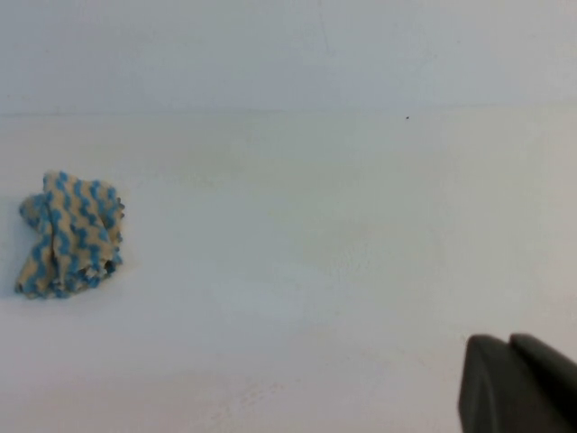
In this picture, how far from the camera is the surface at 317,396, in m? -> 0.328 m
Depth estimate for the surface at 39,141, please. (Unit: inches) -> 21.2 in
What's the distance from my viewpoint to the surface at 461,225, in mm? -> 477 mm
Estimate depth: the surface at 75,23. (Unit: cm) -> 53.0 cm
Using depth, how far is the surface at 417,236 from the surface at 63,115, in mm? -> 390 mm
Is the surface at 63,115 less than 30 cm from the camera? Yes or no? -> no
